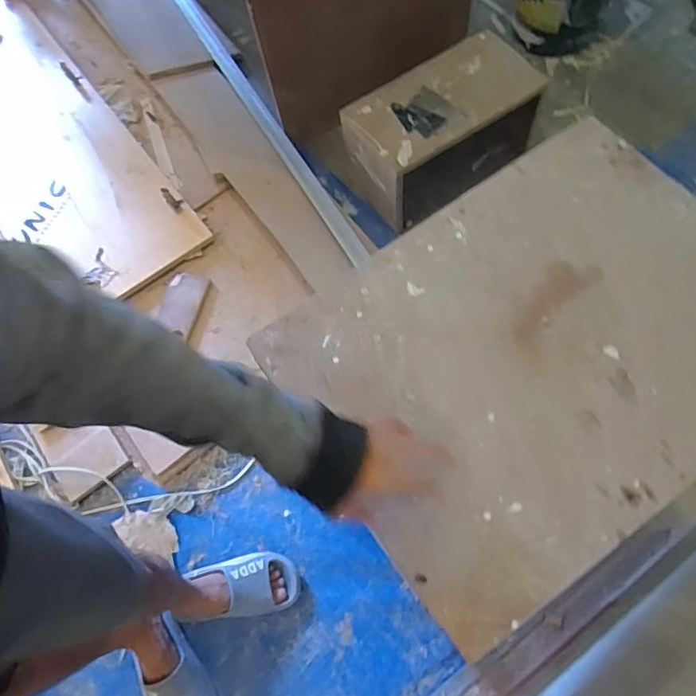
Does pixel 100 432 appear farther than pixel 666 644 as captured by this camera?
Yes

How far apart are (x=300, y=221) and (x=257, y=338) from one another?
0.84 meters

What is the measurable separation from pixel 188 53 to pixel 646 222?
1763 millimetres

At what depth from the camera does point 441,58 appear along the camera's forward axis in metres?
1.33

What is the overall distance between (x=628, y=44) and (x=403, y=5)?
72.6 centimetres

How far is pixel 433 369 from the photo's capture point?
669mm

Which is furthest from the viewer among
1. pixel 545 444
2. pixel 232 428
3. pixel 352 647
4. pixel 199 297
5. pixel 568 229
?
pixel 199 297

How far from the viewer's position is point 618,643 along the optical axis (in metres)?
0.85

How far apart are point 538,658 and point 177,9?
6.955 ft

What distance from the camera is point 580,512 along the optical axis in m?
0.59

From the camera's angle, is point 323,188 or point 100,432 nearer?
point 100,432

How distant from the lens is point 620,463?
609 mm

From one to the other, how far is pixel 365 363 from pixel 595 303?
30.1cm

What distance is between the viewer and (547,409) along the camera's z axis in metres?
0.64

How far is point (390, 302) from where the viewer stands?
712mm

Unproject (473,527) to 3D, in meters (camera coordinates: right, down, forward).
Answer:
(0.140, 0.200, 0.597)

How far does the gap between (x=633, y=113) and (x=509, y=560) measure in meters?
1.48

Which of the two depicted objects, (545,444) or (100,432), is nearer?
(545,444)

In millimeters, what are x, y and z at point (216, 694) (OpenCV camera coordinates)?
(-266, 699, 1083)

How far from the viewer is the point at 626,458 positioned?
2.006 feet

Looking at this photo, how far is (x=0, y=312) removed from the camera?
12.21 inches

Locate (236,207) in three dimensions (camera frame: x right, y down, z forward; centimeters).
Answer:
(-30.8, -38.7, 148.0)

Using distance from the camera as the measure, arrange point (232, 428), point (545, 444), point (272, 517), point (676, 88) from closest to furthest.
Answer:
point (232, 428) < point (545, 444) < point (272, 517) < point (676, 88)
